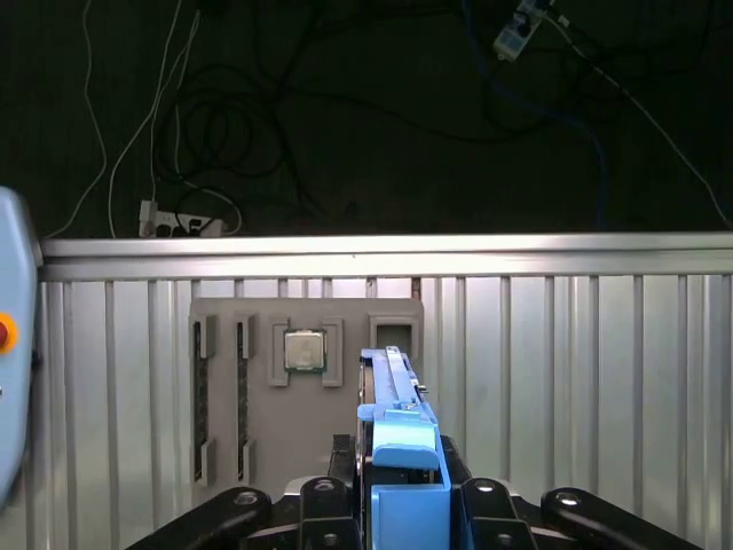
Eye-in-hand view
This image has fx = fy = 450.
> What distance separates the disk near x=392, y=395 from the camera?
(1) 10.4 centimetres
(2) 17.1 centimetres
2
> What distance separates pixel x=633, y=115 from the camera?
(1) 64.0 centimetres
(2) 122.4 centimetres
2
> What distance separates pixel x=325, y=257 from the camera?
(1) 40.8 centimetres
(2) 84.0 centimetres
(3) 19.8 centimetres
1
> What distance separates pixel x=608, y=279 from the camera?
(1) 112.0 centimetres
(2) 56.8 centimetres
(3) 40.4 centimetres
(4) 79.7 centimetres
3
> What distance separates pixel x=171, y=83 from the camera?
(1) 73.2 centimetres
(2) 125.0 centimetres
2
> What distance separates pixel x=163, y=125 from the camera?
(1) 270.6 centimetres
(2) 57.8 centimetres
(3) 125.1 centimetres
3
